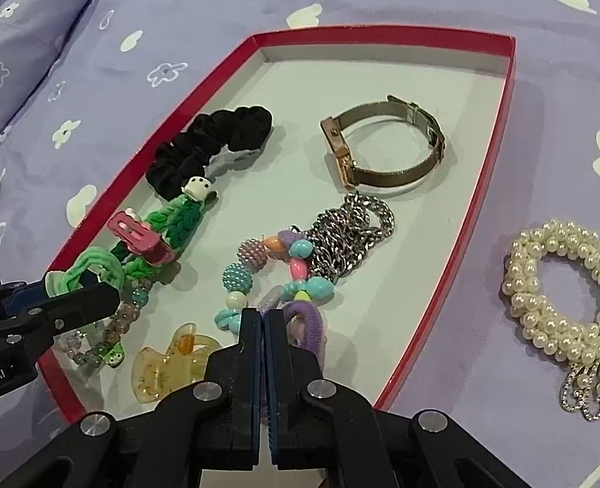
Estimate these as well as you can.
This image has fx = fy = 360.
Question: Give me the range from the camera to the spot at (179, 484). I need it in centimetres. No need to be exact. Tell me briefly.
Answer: The camera is separated from the spot at (179, 484) by 5 centimetres.

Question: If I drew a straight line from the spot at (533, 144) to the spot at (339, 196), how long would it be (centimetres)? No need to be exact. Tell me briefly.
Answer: From the spot at (533, 144) to the spot at (339, 196) it is 11 centimetres.

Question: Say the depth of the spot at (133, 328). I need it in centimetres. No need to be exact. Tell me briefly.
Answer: The distance from the camera to the spot at (133, 328) is 18 centimetres.

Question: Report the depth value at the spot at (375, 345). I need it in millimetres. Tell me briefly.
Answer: Relative to the camera, the spot at (375, 345) sits at a depth of 134 millimetres.

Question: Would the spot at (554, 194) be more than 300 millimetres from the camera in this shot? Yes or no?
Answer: no

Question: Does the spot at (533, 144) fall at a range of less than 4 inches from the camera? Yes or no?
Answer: no

